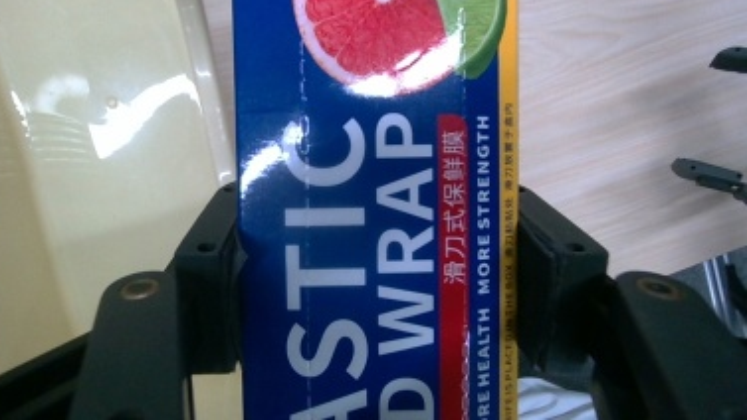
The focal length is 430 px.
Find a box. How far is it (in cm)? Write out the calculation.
Pixel: (375, 32)
Edges: (238, 181), (516, 181)
Size in the image = 516 − 238 = 278 px
Physical size ≈ 5.3 cm
Distance = focal length × physical size / size in the image = 430 × 5.3 / 278 = 8.2 cm
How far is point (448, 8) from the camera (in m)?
0.081
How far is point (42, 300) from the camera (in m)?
0.294
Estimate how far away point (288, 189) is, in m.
0.081
